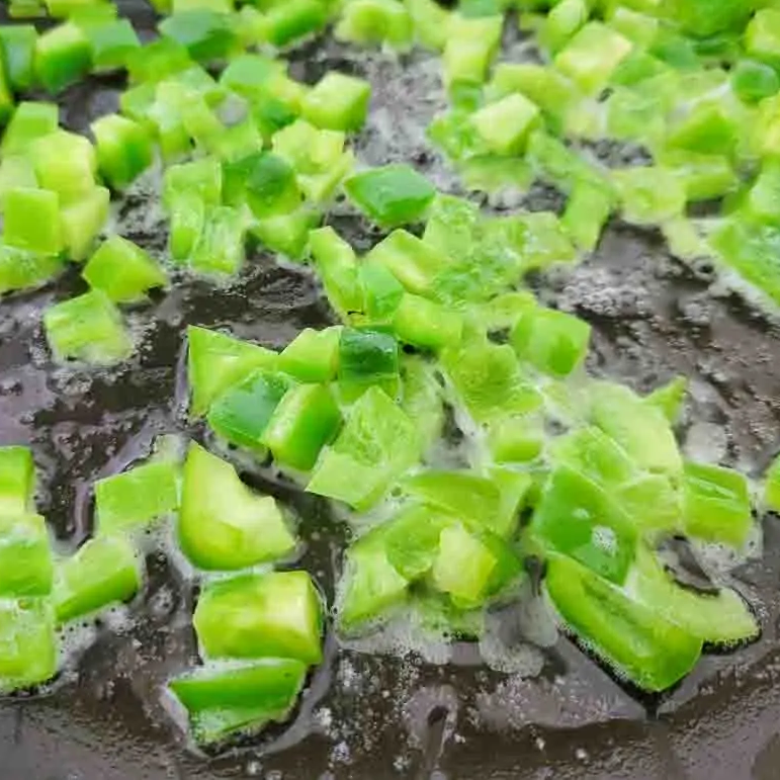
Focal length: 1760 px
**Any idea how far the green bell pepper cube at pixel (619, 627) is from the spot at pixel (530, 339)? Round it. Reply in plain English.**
Estimated: 0.04 metres.

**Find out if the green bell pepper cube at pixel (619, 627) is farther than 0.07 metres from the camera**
yes

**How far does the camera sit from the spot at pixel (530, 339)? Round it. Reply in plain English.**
Depth: 0.20 metres.

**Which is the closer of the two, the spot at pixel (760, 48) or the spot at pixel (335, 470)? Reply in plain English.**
The spot at pixel (335, 470) is closer.

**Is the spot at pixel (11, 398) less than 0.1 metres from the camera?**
no

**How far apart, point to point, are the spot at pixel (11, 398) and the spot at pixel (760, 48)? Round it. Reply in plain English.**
Somewhere around 0.11 metres.

